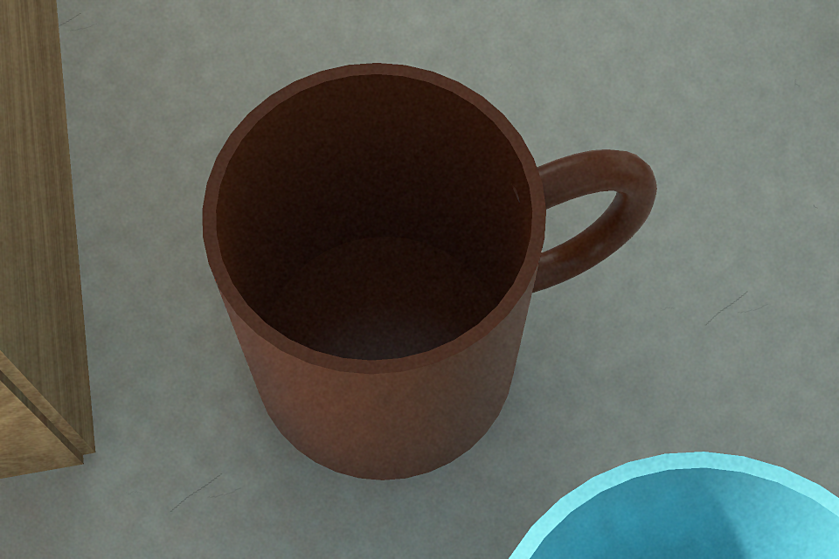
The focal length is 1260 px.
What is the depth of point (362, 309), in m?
0.361
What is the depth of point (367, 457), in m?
0.323
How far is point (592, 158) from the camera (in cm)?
29.2
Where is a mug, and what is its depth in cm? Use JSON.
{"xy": [394, 258], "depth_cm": 36.7}
